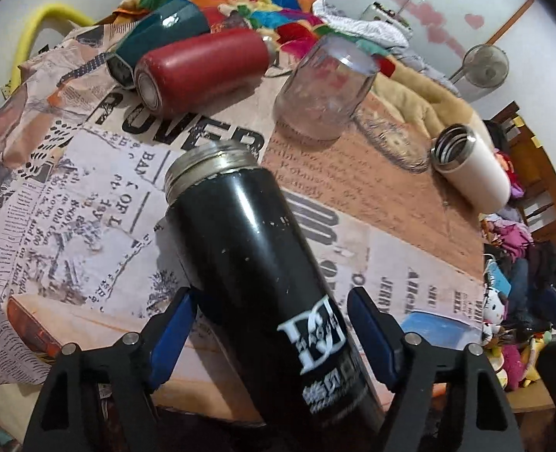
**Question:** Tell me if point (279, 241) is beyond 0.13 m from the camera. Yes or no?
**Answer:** no

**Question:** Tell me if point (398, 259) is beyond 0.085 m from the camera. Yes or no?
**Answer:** yes

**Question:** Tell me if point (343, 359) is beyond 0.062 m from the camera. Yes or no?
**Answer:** yes

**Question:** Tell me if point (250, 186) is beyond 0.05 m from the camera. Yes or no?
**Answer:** yes

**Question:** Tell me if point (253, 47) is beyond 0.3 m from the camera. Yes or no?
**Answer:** no

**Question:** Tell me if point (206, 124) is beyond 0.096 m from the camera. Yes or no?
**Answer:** yes

